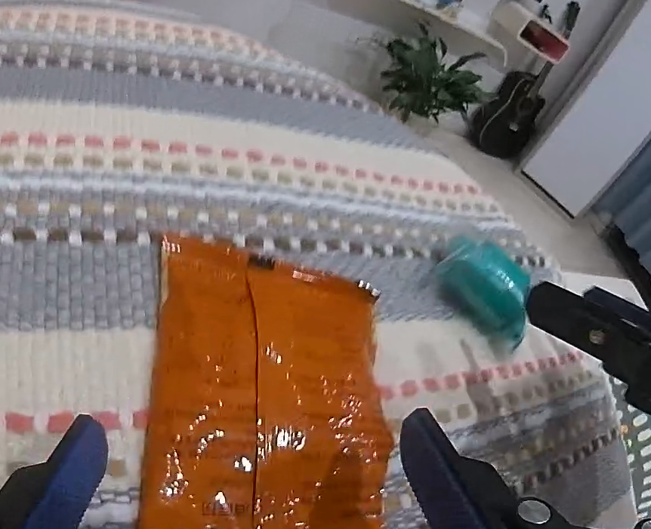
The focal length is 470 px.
20 inches — is pixel x=227, y=244 closer than that to the camera? Return a boolean. True
Tell me which of pixel x=445, y=241 and the orange wrapper at x=263, y=412 sits nearer to the lens. The orange wrapper at x=263, y=412.
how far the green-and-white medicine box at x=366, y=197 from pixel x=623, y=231 Not found.
What's the distance to pixel x=358, y=352 from the camera position? 6.5 inches.
